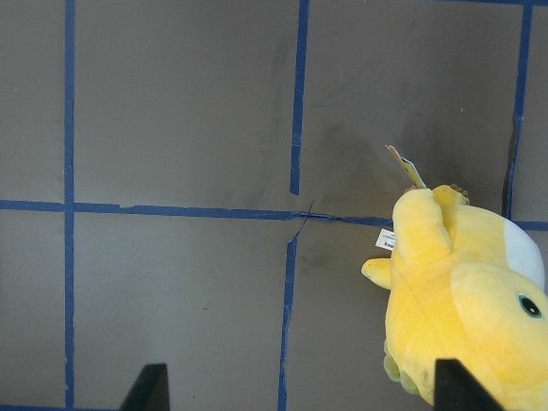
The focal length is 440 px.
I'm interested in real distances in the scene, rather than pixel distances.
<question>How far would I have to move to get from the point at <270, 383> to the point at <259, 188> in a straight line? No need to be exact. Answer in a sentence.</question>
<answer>The distance separating the point at <270, 383> and the point at <259, 188> is roughly 0.22 metres.</answer>
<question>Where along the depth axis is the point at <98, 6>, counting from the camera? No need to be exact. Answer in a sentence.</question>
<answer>Seen from the camera, the point at <98, 6> lies at a depth of 0.45 metres.</answer>
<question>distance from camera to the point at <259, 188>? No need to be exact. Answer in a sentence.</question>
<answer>The z-distance from the camera to the point at <259, 188> is 0.47 metres.</answer>
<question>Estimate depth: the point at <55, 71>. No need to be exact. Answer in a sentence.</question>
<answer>The distance between the lens and the point at <55, 71> is 0.45 metres.</answer>
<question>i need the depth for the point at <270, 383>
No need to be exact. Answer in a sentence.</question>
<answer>Relative to the camera, the point at <270, 383> sits at a depth of 0.49 metres.</answer>
